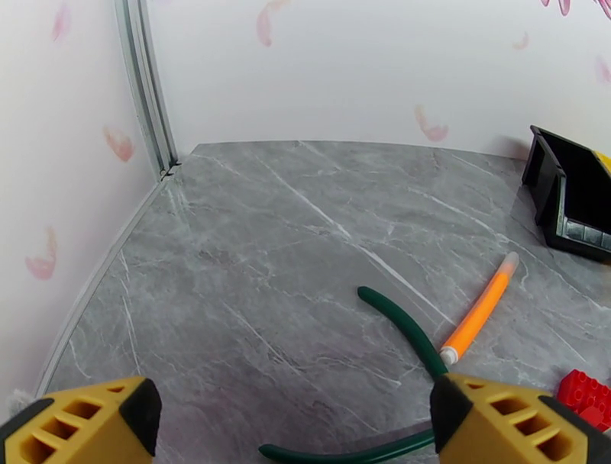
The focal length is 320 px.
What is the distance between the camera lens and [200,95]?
421 mm

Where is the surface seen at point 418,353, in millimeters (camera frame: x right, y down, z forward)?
(83, 78, 198)

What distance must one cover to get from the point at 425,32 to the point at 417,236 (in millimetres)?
268

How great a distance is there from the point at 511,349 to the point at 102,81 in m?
0.520

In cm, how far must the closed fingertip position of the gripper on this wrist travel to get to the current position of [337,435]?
10.4

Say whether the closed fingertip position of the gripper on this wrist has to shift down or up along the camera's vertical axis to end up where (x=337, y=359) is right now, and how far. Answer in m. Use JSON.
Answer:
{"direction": "down", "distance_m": 0.033}

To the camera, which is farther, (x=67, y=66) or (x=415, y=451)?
(x=67, y=66)

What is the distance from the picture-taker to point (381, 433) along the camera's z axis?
0.531 feet

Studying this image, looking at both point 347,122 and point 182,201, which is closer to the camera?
point 182,201

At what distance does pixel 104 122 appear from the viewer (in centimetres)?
33.9

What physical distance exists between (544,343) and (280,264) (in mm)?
239

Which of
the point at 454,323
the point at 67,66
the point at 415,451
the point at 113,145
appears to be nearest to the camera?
the point at 415,451

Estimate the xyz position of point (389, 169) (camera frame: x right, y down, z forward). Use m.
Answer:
(0.114, -0.085, 0.378)

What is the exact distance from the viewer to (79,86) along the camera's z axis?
0.279 metres

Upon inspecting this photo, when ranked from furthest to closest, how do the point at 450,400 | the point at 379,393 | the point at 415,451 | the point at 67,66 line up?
1. the point at 67,66
2. the point at 379,393
3. the point at 415,451
4. the point at 450,400

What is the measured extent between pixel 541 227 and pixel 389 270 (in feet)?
0.680

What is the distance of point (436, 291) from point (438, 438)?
17.3 centimetres

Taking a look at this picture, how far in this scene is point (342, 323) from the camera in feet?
0.741

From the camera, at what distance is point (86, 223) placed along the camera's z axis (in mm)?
331

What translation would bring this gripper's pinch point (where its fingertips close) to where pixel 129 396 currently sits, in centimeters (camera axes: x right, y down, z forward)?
(-5.0, -0.4, -1.7)

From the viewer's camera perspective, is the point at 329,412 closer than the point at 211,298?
Yes

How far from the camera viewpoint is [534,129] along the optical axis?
0.997 feet

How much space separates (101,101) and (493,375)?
0.500 m

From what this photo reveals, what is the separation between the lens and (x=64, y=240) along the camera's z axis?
0.293 metres

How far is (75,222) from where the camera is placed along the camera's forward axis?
0.310 metres

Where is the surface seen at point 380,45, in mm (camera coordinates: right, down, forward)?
(108, -248, 343)

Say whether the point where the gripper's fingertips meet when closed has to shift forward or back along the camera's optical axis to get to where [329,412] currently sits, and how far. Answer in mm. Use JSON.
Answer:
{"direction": "forward", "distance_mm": 86}
